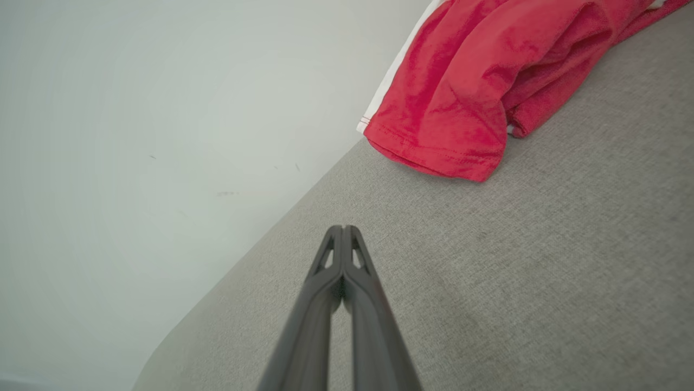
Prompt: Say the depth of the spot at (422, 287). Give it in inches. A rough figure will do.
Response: 7

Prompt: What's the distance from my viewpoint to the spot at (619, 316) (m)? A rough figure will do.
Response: 0.11

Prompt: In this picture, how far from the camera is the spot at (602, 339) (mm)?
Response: 112

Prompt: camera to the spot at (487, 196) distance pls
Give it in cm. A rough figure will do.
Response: 19

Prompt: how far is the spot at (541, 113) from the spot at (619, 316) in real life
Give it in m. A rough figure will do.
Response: 0.13

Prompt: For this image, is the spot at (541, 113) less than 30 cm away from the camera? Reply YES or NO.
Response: YES

